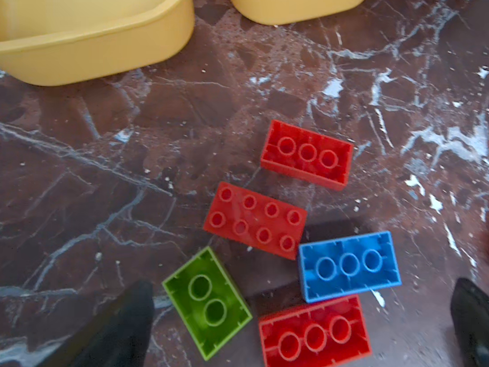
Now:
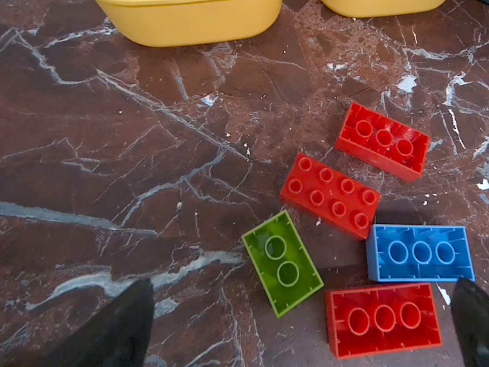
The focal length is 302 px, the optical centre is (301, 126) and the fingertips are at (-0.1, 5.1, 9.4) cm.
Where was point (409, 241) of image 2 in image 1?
[337, 255]
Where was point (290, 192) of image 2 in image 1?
[212, 226]
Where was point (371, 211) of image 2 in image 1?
[297, 231]
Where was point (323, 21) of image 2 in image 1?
[243, 32]
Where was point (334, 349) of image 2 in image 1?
out of view
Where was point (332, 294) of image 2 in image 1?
[261, 324]
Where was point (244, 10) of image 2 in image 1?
[148, 36]
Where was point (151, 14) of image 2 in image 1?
[38, 57]
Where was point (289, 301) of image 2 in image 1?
[217, 341]
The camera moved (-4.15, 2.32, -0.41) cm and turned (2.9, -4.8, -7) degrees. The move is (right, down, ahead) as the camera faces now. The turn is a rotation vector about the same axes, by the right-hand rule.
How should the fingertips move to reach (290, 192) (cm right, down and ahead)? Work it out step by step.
In image 1: (212, 226)
Lens distortion: small
Without the rotation = (212, 226) rotated by (-2.9, 4.8, 7) degrees = (225, 231)
Disparity in x = 225 − 290 = -65 px
Pixels from centre = 225 − 301 = -76 px
Depth = (focal length × move right − pixels from centre × move ahead) ÷ disparity = (302 × (-4.15) − (-76) × (-0.41)) ÷ (-65) = (-1253.3 − 31.16) ÷ (-65) = -1284.46 ÷ (-65) = 19.8 cm
Right of the camera ≈ -0.7 cm
Down from the camera ≈ 4.1 cm
Offset = (right, down, depth) − fingertips = (-0.7, 4.1, 19.8) − (-0.1, 5.1, 9.4) = (-0.6, -1.0, 10.4) cm
Between the fingers? no
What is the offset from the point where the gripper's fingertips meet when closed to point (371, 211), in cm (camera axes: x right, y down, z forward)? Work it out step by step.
In image 1: (297, 231)
Lens distortion: small
Without the rotation = (297, 231) rotated by (-2.9, 4.8, 7) degrees = (308, 249)
Disparity in x = 308 − 371 = -63 px
Pixels from centre = 308 − 301 = 7 px
Depth = (focal length × move right − pixels from centre × move ahead) ÷ disparity = (302 × (-4.15) − 7 × (-0.41)) ÷ (-63) = (-1253.3 − (-2.87)) ÷ (-63) = -1250.43 ÷ (-63) = 19.8 cm
Right of the camera ≈ 4.5 cm
Down from the camera ≈ 5.2 cm
Offset = (right, down, depth) − fingertips = (4.5, 5.2, 19.8) − (-0.1, 5.1, 9.4) = (4.6, 0.1, 10.4) cm
Between the fingers? no
